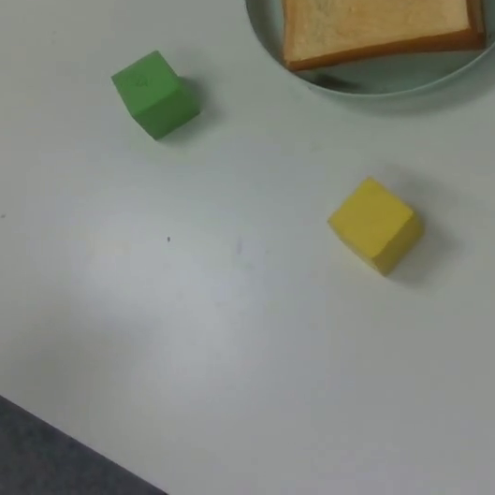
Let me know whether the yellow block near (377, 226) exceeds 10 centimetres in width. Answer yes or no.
no

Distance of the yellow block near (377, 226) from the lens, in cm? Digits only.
45.7

